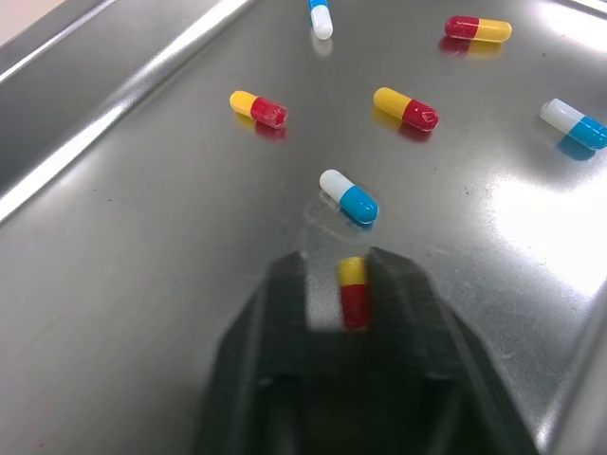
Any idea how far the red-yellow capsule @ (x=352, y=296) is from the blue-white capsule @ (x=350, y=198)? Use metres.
It comes to 0.029 metres.

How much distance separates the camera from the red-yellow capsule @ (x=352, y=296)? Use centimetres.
Looks like 9.8 centimetres.

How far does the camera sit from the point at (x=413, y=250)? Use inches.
Approximately 4.1 inches.

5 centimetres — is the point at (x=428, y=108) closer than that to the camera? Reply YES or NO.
NO.

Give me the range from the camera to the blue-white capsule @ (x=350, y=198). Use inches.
Depth: 4.3 inches.

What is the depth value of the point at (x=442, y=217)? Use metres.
I'd say 0.109 metres.

